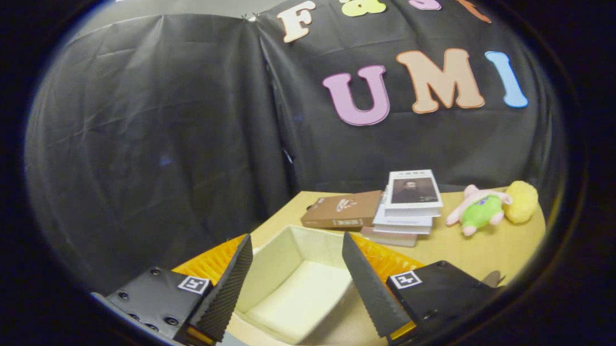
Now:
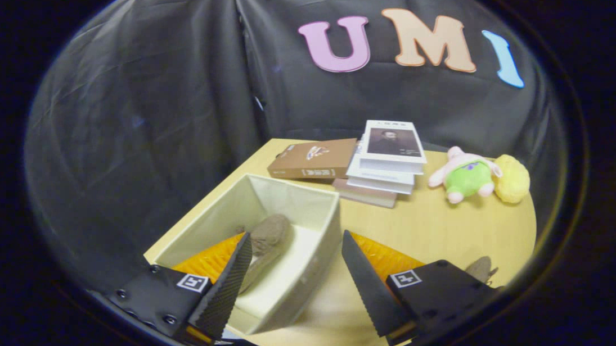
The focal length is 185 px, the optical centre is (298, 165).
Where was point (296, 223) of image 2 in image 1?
[331, 266]
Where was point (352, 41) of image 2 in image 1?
[372, 93]
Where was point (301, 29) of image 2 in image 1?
[325, 82]
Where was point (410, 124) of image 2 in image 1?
[428, 172]
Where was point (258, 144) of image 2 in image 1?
[288, 196]
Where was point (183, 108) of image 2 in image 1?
[220, 159]
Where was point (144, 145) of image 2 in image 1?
[182, 189]
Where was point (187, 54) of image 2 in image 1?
[222, 106]
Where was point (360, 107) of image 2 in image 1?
[383, 159]
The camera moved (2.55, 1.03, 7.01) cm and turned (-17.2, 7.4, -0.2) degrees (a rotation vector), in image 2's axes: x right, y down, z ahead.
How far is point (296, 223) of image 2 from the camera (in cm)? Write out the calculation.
Same point in image 1: (331, 266)
Lens distortion: too large to triangulate
Estimated depth ~ 39.1 cm
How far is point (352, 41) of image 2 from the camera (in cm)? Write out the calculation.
Same point in image 1: (372, 93)
Lens distortion: too large to triangulate
Estimated depth ~ 58.2 cm
